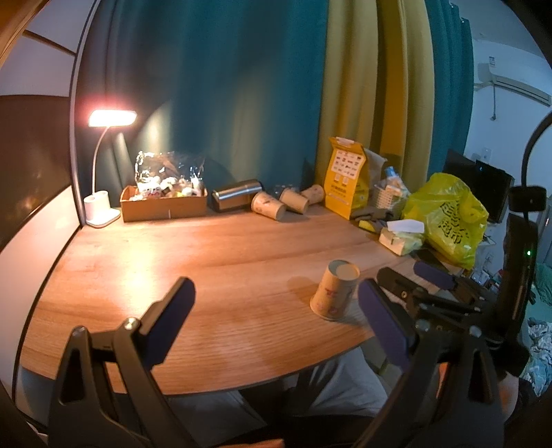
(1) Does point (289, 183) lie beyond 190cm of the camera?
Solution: no
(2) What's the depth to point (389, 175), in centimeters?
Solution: 65.6cm
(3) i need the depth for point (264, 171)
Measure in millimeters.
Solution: 731mm
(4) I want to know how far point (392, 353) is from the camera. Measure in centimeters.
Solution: 6.6cm
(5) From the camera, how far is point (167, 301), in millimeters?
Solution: 85mm
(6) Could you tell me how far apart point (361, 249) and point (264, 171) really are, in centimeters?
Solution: 42.0cm
